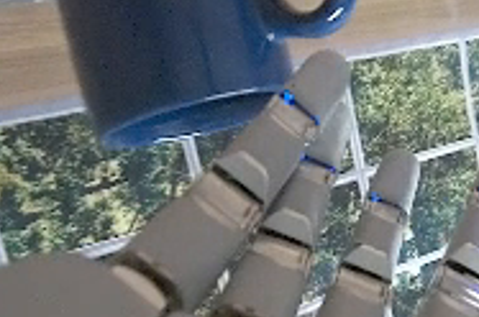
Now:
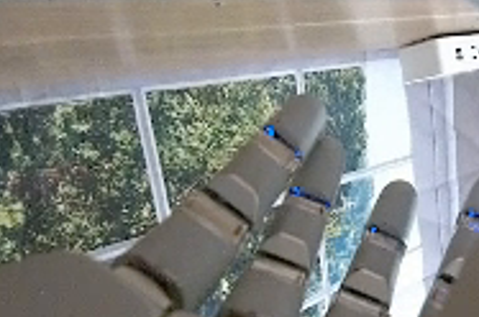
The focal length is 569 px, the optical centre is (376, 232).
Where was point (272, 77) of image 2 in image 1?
[439, 46]
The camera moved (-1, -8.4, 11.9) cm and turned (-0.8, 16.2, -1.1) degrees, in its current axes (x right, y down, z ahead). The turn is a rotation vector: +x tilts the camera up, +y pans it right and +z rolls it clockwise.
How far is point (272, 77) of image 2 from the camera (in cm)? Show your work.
Same point in image 1: (439, 46)
Lens distortion: small, but non-square pixels can throw off triangulation
Depth: about 64.9 cm
